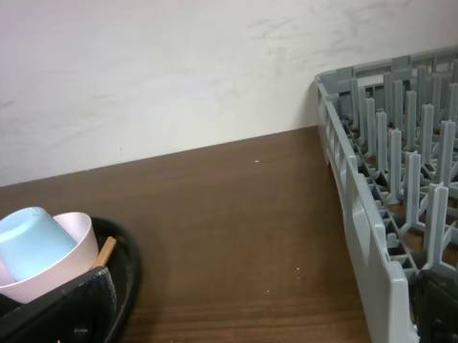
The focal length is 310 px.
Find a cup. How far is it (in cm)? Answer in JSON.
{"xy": [31, 242], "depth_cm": 32.6}
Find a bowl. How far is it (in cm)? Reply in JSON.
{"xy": [25, 290], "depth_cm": 31.7}
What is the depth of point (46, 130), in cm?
63.4
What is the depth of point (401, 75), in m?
0.539
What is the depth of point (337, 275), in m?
0.296
